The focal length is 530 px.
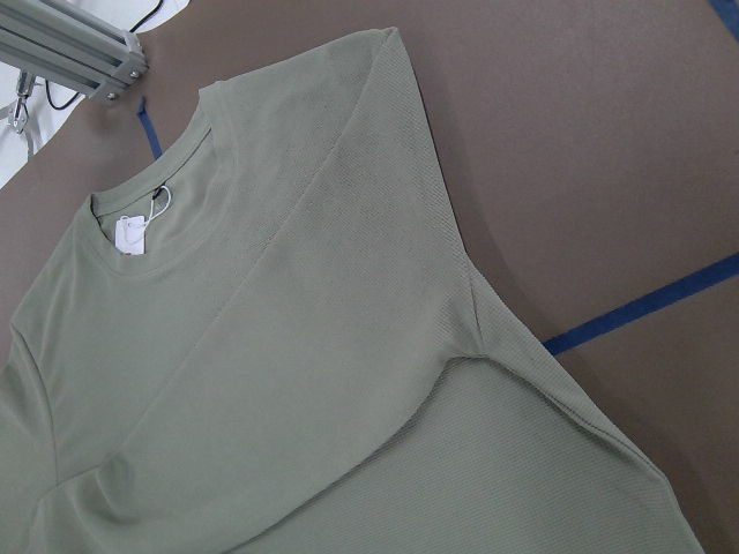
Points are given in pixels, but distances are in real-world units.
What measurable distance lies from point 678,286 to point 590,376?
0.068 metres

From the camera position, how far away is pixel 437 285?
349 mm

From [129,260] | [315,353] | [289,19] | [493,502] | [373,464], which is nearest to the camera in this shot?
[493,502]

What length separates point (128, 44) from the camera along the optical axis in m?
0.467

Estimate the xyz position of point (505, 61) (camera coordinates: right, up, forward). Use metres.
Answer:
(0.086, 0.137, 0.342)

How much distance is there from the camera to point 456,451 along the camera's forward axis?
0.332 m

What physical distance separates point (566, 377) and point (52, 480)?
49.7 cm

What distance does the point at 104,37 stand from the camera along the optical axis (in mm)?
445

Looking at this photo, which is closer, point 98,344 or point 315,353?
point 315,353

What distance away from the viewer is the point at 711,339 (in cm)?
28.0

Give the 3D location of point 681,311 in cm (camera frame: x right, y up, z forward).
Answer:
(16.7, -1.9, 28.7)

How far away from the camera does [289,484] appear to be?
387 mm

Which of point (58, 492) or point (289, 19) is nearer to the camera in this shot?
point (289, 19)

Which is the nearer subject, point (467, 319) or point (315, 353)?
point (467, 319)

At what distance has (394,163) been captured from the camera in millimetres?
372

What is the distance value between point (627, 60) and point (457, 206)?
12.8 cm

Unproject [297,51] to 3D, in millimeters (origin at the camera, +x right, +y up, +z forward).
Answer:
(-58, 176, 419)

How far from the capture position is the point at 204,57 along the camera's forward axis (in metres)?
0.463

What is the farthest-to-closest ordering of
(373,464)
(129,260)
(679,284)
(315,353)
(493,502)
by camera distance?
(129,260), (315,353), (373,464), (493,502), (679,284)

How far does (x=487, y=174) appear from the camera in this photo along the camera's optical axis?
13.45 inches

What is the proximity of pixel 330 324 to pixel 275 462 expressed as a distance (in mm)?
112

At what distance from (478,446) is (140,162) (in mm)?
385
